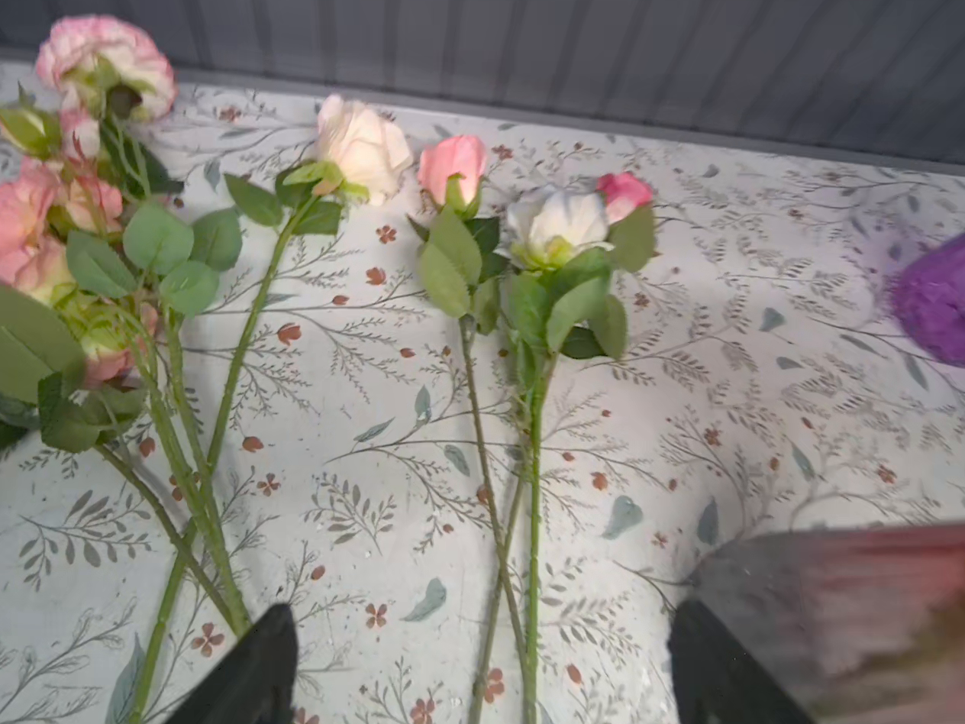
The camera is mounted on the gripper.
Question: What is the maximum extent of the white bloom at 362,140, in centimetres?
Answer: approximately 7.7 cm

Question: Quick one: is the white bloom at 362,140 under 2 cm wide? Return a boolean.
Answer: false

Question: Figure out whether the white bloom at 362,140 or the green stem at 499,541 is nearer the camera.
Answer: the green stem

